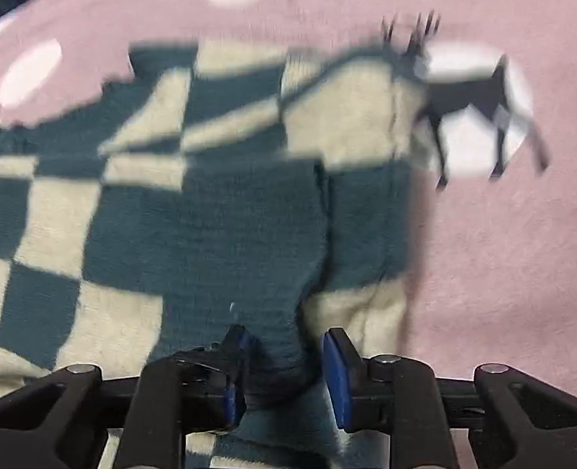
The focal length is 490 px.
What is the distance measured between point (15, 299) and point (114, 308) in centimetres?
7.1

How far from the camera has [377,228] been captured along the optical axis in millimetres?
172

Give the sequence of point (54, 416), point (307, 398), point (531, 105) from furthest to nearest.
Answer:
point (531, 105)
point (307, 398)
point (54, 416)

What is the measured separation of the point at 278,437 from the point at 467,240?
10.1 centimetres

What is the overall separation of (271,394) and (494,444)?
0.09 meters

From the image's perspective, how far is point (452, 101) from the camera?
205 millimetres

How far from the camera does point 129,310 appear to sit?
201 millimetres

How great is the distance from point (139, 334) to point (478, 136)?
0.17m

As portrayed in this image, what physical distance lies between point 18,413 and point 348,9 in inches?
9.73

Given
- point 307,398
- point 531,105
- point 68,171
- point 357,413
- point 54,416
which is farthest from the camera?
point 68,171

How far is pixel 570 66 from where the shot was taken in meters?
0.19

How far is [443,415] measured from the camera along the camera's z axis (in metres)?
0.07

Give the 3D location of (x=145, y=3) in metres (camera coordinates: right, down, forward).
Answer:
(-0.108, -0.172, 0.328)

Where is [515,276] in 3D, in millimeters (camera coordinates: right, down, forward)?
(84, 16, 168)

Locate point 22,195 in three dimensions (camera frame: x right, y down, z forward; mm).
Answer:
(-146, -20, 240)

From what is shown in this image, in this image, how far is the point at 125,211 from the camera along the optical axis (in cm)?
21.1

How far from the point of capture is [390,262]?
0.561 feet

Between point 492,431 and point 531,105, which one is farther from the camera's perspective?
point 531,105

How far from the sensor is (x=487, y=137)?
0.19 meters

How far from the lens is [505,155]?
0.19 metres

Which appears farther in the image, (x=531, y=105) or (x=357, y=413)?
(x=531, y=105)

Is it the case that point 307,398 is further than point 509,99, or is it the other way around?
point 509,99

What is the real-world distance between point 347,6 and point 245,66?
67 millimetres
